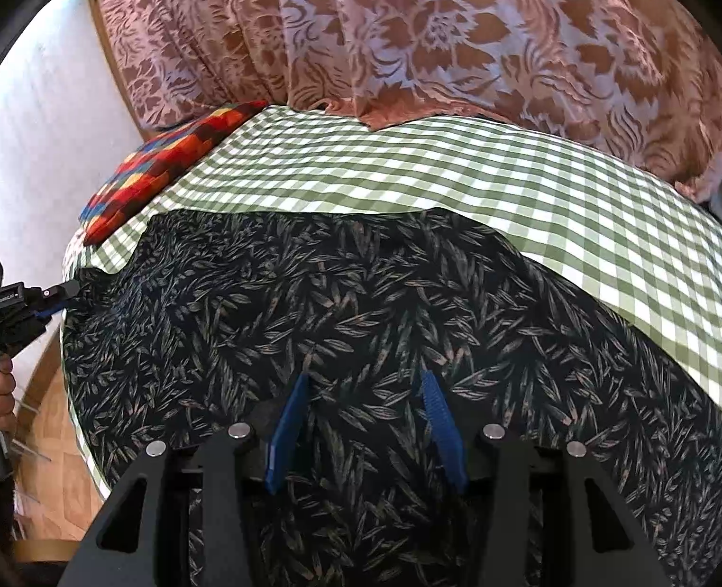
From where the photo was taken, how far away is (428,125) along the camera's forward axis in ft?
1.014

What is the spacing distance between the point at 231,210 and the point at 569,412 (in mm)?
319

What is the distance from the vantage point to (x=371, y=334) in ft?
0.451

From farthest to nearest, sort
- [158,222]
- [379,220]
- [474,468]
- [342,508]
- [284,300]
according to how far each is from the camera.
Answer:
1. [158,222]
2. [379,220]
3. [284,300]
4. [342,508]
5. [474,468]

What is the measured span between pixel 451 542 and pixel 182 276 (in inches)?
8.37

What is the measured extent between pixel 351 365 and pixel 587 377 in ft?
0.356

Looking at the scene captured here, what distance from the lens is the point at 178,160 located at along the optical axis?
15.60 inches

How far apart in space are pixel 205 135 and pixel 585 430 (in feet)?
1.991

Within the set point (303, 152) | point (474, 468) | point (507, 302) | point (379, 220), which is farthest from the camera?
point (303, 152)

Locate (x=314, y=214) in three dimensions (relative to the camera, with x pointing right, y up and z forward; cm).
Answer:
(-3.3, 5.6, 19.9)

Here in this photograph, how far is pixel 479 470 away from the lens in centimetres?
6.1

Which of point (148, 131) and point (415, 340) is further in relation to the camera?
point (148, 131)

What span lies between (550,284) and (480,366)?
5.3 cm

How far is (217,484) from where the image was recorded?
0.052 m

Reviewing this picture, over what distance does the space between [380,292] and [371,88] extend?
0.323 meters

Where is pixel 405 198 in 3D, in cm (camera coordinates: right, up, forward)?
(3.4, 7.4, 21.6)

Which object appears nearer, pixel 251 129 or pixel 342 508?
pixel 342 508

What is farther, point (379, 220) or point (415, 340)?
point (379, 220)

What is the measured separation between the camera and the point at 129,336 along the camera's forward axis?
15.3 centimetres

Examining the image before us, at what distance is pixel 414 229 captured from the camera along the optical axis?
6.49 inches

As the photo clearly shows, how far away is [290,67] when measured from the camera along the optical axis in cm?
37.4

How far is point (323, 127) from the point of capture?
37.5 centimetres

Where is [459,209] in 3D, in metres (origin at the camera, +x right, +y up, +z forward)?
(0.072, 0.062, 0.200)
